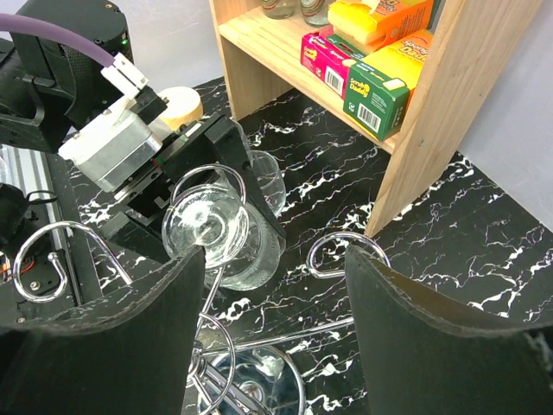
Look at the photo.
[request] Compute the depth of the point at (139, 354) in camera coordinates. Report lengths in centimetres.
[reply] That's 7.8 cm.
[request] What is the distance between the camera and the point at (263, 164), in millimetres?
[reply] Around 428 mm.
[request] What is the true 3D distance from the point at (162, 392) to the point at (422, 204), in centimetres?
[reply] Roughly 59.7 cm.
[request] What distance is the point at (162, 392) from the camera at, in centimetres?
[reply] I'd say 9.3 cm.
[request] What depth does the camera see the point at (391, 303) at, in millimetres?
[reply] Estimated at 88 mm.
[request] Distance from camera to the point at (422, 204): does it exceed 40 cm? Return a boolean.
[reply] True
